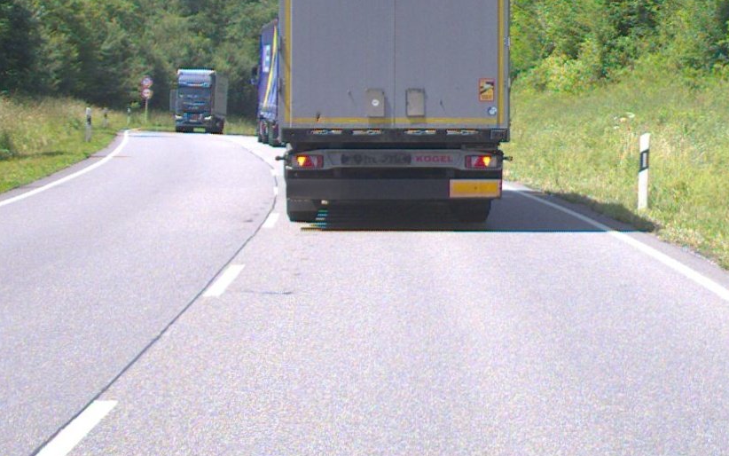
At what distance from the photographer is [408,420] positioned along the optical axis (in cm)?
1408

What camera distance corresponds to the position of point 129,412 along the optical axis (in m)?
14.5

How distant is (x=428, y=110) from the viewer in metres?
32.6

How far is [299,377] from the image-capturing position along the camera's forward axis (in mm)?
16145

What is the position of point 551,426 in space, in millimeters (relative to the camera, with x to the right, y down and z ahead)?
(850, 899, 13883)

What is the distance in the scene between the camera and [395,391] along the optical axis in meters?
15.4

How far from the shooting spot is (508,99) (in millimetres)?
32636

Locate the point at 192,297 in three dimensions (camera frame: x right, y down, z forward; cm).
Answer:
(-127, 51, 2250)

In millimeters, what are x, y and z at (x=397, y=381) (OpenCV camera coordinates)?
(176, 799, 16026)

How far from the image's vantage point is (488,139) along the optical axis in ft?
107

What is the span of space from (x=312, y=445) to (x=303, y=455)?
41 centimetres

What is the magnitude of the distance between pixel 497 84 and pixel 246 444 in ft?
64.8

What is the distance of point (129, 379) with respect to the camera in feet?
52.7

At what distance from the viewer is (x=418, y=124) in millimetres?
32556

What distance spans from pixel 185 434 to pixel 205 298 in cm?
890
